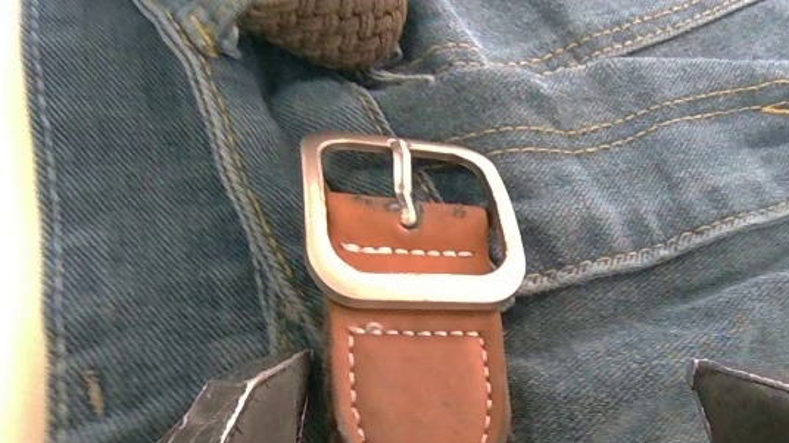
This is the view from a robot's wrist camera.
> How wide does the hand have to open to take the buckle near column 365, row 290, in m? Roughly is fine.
0.04 m
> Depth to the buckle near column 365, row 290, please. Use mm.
103 mm
